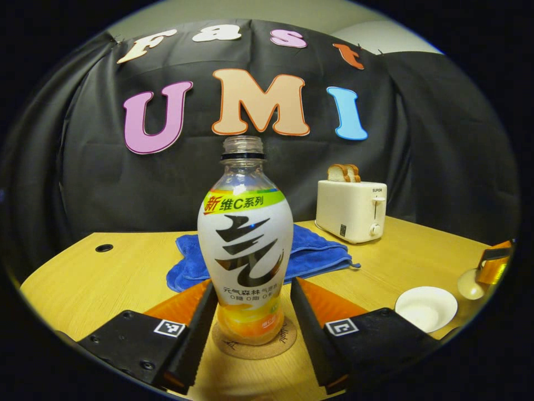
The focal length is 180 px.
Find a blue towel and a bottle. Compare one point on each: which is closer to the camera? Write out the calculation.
Blue towel: at (320, 257), depth ~ 29.1 cm
Bottle: at (244, 212), depth ~ 9.3 cm
Depths: 9.3 < 29.1
Closer to the camera: bottle
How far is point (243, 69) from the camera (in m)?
0.49
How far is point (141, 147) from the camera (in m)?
0.49
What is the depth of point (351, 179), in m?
0.42
